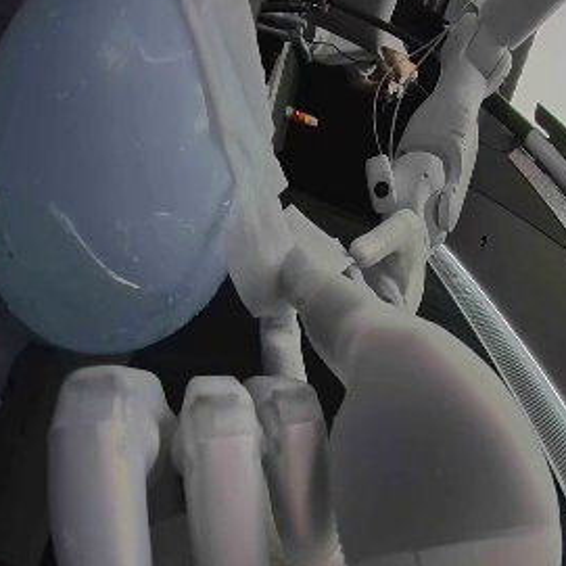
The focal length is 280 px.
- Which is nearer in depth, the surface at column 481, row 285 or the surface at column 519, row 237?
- Should be the surface at column 519, row 237.
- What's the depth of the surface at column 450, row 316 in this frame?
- The surface at column 450, row 316 sits about 1.60 m away.
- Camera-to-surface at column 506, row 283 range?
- 1.38 m.
